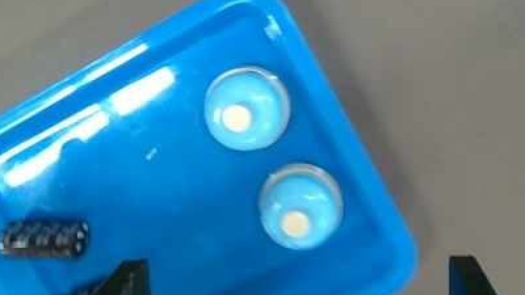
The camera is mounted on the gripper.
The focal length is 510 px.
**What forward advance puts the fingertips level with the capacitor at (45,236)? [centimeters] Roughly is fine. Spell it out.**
Twenty-three centimetres

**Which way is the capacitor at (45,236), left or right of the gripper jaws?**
Left

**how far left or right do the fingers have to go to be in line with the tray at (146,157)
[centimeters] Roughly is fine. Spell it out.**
Left fourteen centimetres

